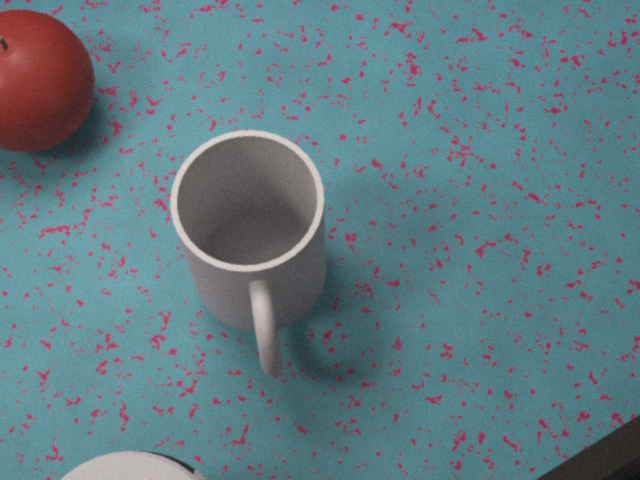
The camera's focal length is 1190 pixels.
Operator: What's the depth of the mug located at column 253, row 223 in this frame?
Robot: Approximately 64.7 cm.
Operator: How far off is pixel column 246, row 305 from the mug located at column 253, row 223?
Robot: Approximately 7.2 cm.
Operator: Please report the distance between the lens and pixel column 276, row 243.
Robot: Approximately 64.3 cm.
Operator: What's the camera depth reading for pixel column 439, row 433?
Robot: Approximately 60.8 cm.
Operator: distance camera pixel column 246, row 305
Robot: Approximately 58.8 cm.
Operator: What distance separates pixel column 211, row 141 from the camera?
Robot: Approximately 56.5 cm.
